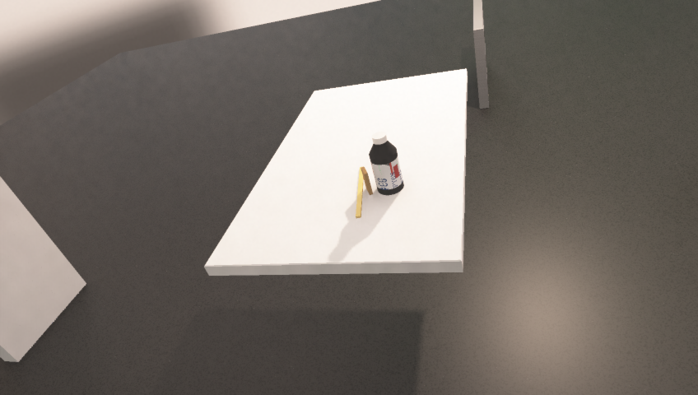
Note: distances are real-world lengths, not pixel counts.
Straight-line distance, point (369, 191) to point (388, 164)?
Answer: 8.3 centimetres
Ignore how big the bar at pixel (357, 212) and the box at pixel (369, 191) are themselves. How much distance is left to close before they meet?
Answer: 0.7 centimetres
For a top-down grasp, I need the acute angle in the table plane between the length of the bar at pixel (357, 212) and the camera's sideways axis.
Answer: 86 deg
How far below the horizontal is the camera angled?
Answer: 34 deg
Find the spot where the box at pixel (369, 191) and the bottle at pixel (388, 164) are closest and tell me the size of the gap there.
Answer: 1.2 centimetres
